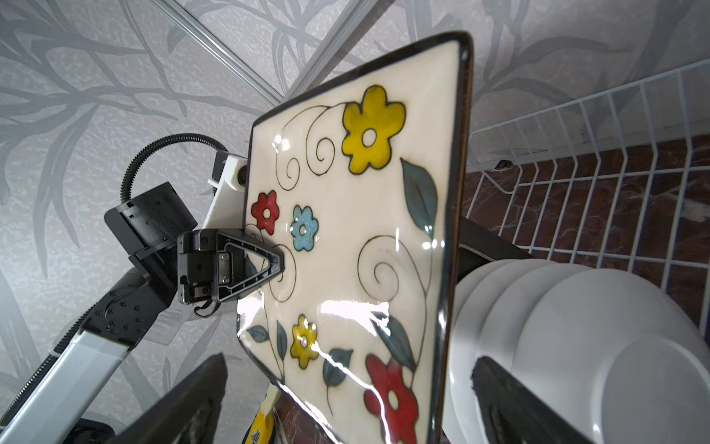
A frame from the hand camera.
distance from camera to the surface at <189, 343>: 677 mm
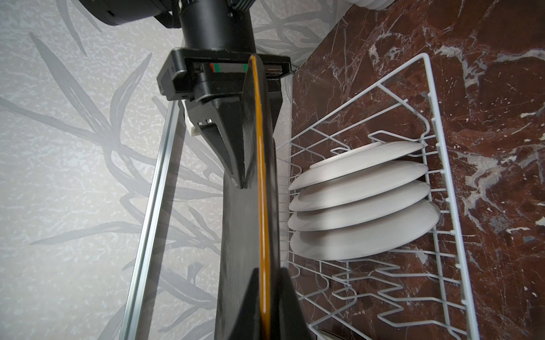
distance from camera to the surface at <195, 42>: 142 mm
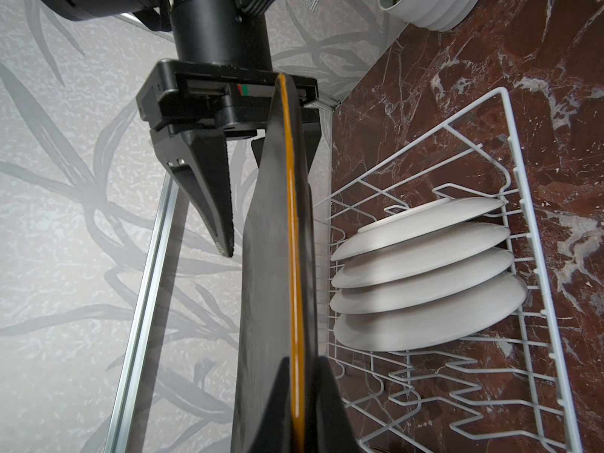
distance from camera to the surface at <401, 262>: 223 mm
